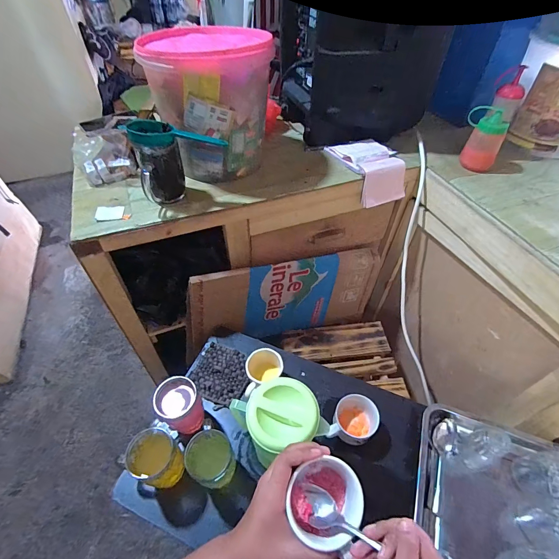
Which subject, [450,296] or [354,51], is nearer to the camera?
[354,51]

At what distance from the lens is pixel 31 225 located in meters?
1.938

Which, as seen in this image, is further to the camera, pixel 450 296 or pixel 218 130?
pixel 450 296

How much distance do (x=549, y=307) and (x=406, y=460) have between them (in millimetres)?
391

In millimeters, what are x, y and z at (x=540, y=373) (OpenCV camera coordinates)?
(544, 196, 668)

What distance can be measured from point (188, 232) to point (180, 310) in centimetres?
27.0

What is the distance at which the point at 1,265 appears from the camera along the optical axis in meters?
1.640

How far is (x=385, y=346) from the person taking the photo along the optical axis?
91.1 centimetres

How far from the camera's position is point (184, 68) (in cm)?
53.6

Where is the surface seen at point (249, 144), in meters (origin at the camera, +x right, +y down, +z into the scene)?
(-0.063, -0.283, 0.671)

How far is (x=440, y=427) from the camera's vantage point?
63.6 cm

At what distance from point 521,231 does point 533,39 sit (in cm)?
49.2

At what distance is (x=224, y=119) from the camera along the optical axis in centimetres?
61.2

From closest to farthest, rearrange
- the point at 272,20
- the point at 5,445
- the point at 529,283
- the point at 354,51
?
the point at 529,283
the point at 354,51
the point at 272,20
the point at 5,445

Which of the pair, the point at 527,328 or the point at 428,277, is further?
the point at 428,277

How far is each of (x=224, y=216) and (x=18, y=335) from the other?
154.6 cm

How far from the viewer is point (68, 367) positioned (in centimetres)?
154.6

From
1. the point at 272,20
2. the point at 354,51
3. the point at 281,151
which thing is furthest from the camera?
the point at 272,20

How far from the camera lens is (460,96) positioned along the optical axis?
86.7 centimetres

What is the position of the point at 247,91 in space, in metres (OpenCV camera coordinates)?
(-0.061, -0.358, 0.608)

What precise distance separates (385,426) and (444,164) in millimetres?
619

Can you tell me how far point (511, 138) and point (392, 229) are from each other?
36.3 cm

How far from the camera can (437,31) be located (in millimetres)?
658
